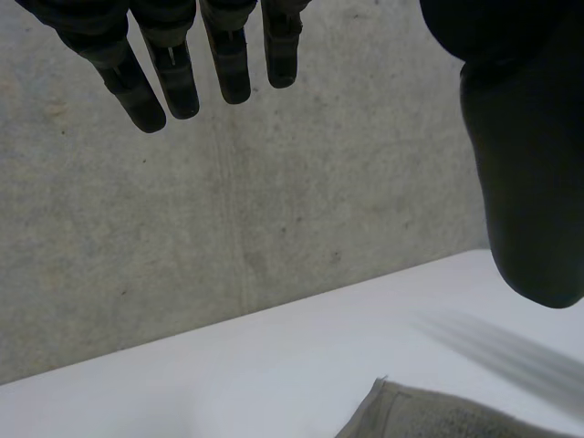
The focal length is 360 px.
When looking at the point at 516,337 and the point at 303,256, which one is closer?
the point at 516,337

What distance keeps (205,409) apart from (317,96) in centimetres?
57.7

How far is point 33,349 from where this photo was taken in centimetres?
56.8

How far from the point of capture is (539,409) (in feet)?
1.235

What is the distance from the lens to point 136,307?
0.624 metres

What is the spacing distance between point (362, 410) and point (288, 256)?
1.224 ft

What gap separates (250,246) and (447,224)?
51.8 cm

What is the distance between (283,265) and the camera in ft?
2.394

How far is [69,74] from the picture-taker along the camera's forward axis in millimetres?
542

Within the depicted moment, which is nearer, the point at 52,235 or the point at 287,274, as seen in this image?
the point at 52,235

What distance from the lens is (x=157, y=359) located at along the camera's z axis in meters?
0.573

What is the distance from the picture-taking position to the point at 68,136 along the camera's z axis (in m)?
0.552

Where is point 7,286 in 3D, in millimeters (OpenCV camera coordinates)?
(-437, 100, 544)

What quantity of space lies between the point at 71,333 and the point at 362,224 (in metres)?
0.590

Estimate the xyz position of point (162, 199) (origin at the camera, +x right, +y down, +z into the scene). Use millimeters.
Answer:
(-225, -39, 620)

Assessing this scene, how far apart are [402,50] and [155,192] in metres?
0.605

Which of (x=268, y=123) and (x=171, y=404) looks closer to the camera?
(x=171, y=404)

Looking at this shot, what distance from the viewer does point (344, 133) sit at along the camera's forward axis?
2.461 feet

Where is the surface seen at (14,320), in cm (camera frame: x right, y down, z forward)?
(-43.4, 15.4, 55.3)

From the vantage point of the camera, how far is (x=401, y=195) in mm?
831

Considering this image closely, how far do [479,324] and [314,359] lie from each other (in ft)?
0.893
